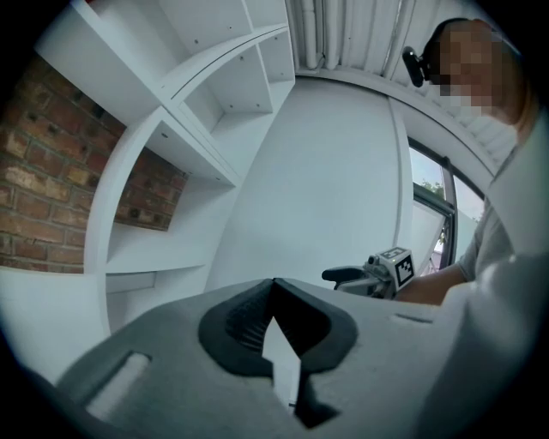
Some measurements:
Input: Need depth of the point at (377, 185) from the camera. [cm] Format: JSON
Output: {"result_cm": 62}
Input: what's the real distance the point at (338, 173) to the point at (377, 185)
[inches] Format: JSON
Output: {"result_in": 10}
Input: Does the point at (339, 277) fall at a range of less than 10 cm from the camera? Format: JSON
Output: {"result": false}
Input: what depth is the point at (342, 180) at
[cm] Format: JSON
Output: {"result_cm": 66}
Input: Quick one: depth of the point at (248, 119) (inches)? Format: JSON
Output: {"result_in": 17}
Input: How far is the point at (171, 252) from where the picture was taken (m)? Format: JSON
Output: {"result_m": 0.27}
